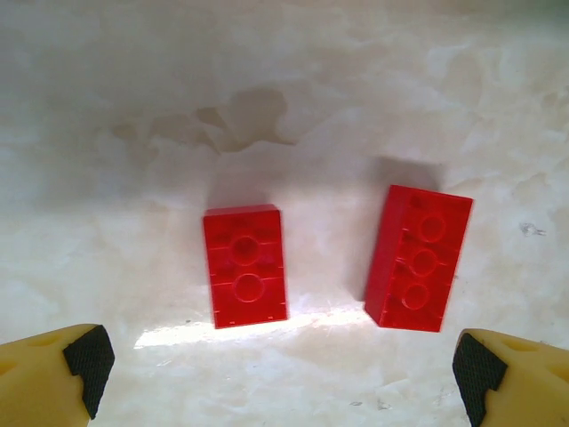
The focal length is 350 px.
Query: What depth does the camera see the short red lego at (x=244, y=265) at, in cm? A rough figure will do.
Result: 14 centimetres
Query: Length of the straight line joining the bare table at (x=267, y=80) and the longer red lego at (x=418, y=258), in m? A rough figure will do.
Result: 0.10 metres
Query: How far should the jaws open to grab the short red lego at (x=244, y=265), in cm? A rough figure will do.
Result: 3 centimetres
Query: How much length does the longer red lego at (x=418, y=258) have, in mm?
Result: 63 millimetres
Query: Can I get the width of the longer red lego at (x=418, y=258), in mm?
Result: 36 millimetres
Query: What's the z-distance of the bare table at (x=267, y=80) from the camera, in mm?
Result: 153 millimetres
